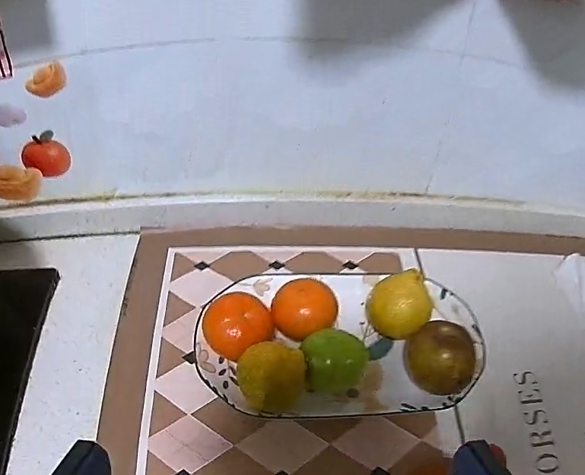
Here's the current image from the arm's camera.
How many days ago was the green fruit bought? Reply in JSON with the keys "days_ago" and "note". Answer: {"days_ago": null, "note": "The photo can't show when the fruit was bought."}
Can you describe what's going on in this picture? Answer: An oval dish holding six pieces of fruit in orange, yellow, green and brown sits on a patterned mat. Behind it is a pale wall with fruit pictures on the left side, and part of a black object shows at the left edge.
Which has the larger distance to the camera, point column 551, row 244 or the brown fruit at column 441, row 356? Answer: point column 551, row 244
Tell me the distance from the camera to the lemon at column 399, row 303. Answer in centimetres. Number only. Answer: 40.6
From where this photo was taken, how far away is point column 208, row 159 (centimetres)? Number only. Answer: 50.1
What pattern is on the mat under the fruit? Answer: Brown and pale diamond checks
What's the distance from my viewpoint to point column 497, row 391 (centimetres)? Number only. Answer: 41.0
